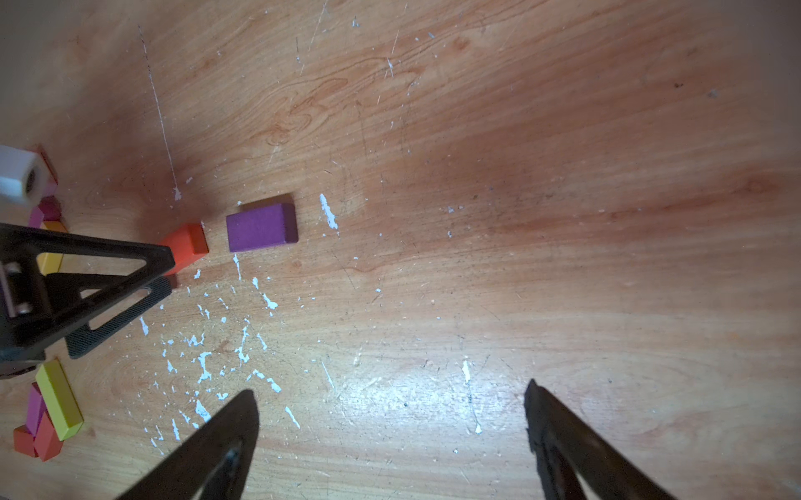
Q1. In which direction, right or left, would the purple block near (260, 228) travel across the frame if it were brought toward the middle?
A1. right

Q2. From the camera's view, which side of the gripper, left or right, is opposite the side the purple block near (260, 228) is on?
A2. right

